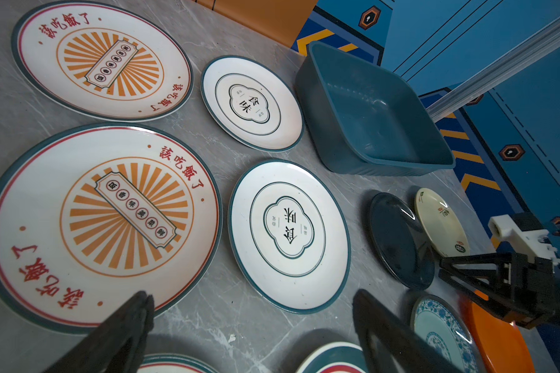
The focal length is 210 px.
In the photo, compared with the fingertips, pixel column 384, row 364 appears lower.
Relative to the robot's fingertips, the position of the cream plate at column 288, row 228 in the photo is higher.
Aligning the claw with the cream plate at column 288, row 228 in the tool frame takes 5.0 centimeters right and 8.8 centimeters down.
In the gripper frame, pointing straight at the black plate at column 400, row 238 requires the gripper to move down.
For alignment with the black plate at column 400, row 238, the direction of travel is right.
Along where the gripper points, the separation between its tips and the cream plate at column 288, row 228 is 16.1 centimeters.
